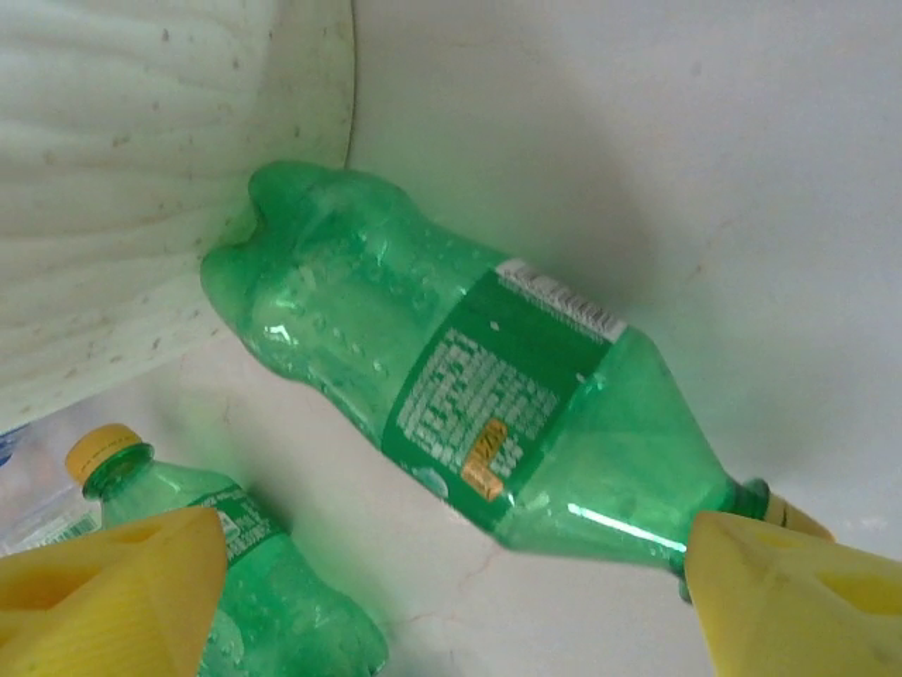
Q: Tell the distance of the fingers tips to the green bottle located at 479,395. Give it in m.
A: 0.029
